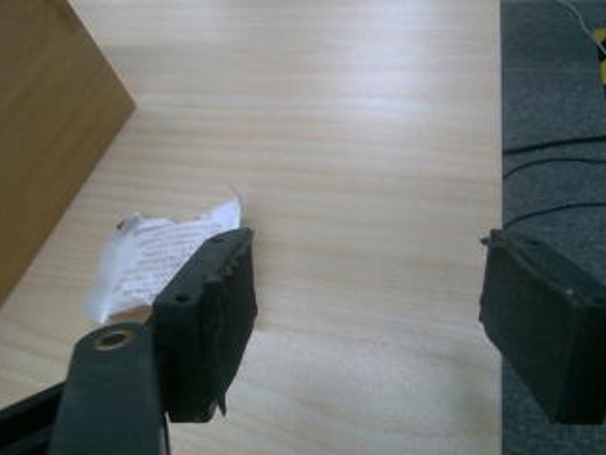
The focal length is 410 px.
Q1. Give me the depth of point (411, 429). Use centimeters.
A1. 12.2 centimeters

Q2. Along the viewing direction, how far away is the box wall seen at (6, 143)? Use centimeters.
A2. 16.9 centimeters

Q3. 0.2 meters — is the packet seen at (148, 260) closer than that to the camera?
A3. Yes

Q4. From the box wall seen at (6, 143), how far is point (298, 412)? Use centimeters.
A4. 15.2 centimeters

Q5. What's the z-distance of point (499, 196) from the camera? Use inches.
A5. 6.3 inches

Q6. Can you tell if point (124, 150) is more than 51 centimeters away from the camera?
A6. No

